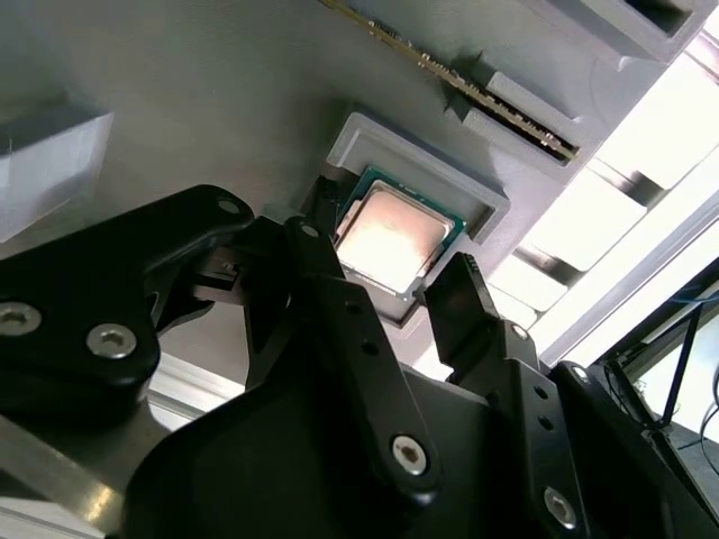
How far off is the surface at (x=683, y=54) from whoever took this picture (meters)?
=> Approximately 0.131 m.
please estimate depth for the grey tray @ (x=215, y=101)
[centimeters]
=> Approximately 13.9 cm.
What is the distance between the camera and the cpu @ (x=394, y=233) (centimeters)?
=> Approximately 14.4 cm.
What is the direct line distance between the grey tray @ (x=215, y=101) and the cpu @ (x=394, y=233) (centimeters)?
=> Approximately 7.0 cm.
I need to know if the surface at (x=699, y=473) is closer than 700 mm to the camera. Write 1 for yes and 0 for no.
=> 0
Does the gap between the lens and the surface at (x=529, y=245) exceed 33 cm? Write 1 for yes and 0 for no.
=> 0
